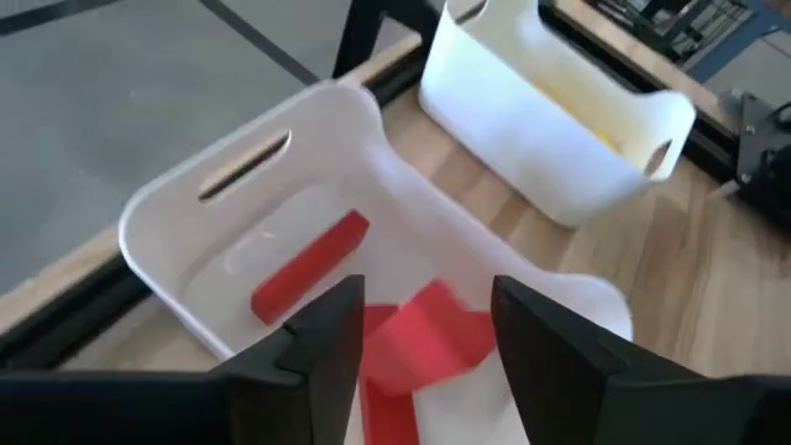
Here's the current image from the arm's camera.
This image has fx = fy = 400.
Operator: Should the gripper move to the right or to the left in order to pull away from the white bin at (566,134)?
Robot: Left.
Operator: Is 8 inches of forward travel enough to carry the fingertips beyond the point where they line up with the red bar block at (278,292)?
Robot: Yep.
Operator: Seen in this image, does the gripper lie right or left of the red bar block at (278,292)?
Robot: Right.
Operator: quick one: in the image, would the white bin at (566,134) go down or up to get to the red bar block at (278,292)?
Robot: Down.
Operator: Would the fingertips overshoot the white bin at (566,134) if the gripper advanced 4 inches?
Robot: Nope.
